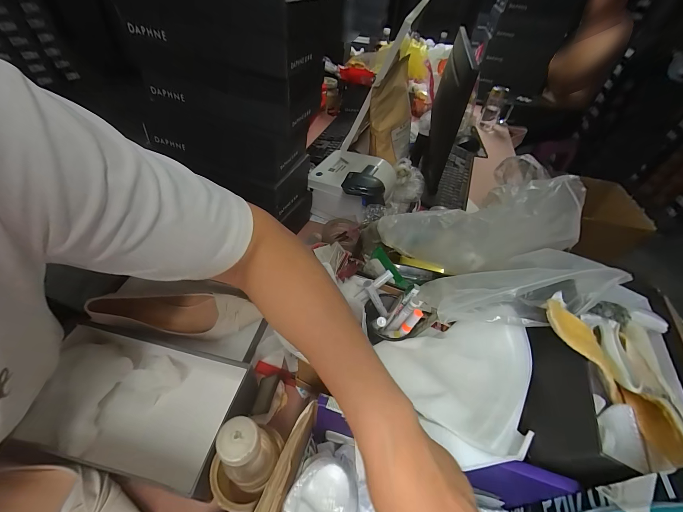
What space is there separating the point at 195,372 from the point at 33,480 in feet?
0.674

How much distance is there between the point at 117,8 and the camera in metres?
0.448

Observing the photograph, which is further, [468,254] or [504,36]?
[504,36]

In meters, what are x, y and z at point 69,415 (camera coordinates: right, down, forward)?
(-0.354, 0.209, 0.383)

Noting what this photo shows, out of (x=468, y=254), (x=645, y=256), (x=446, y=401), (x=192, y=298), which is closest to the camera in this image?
(x=446, y=401)

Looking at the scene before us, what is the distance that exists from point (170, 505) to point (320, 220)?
0.630 m

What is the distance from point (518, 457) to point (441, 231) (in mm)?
350

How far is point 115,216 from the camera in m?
0.184

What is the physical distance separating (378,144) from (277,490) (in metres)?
0.809

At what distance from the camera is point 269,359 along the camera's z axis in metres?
0.521

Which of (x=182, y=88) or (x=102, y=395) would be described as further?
(x=182, y=88)

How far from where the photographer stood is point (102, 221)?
18.0cm

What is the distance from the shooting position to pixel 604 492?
0.275 metres

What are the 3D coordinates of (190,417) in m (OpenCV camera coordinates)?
(-0.231, 0.248, 0.450)

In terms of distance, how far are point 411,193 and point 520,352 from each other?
531 millimetres

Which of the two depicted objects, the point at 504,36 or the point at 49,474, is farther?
the point at 504,36

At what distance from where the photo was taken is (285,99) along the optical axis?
0.496 meters

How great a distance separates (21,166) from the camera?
0.144 meters

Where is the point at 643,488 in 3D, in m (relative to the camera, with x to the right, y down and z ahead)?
(0.252, 0.195, 0.245)

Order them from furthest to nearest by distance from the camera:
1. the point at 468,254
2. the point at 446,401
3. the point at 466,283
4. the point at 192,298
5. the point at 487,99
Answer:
the point at 487,99, the point at 192,298, the point at 468,254, the point at 466,283, the point at 446,401

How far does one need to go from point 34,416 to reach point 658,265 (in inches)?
101.07

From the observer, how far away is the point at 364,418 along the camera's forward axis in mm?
214

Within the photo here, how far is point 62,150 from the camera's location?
0.157m
